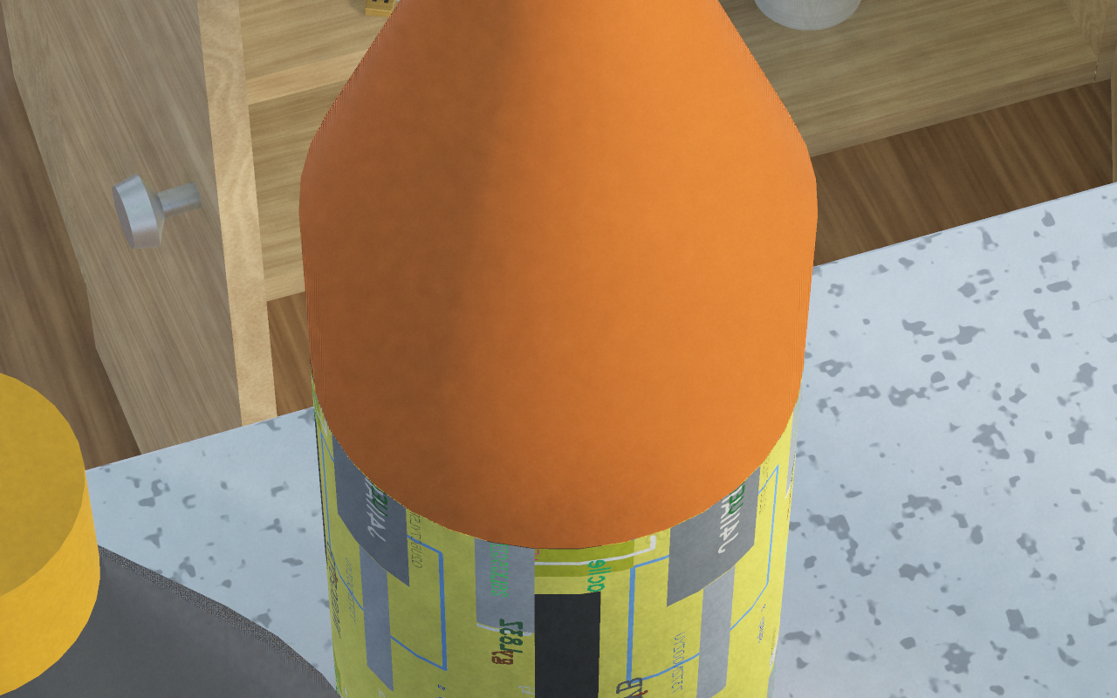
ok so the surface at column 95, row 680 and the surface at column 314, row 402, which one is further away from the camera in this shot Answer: The surface at column 314, row 402
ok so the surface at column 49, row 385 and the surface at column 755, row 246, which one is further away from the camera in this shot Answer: The surface at column 49, row 385
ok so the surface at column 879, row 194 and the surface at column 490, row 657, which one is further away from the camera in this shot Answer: The surface at column 879, row 194
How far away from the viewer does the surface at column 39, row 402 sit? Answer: 36.3 cm
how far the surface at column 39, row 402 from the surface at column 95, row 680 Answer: 3.0 cm
